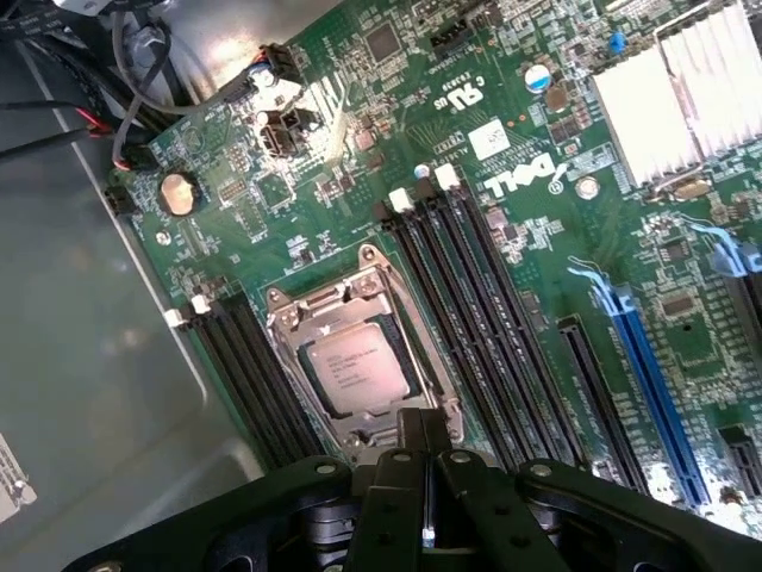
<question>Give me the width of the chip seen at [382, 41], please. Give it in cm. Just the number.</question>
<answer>1.2</answer>
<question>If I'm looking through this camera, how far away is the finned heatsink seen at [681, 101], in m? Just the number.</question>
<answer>0.152</answer>
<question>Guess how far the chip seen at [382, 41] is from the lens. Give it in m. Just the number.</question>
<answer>0.185</answer>
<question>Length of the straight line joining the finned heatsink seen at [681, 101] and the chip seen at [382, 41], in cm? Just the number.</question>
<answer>11.0</answer>
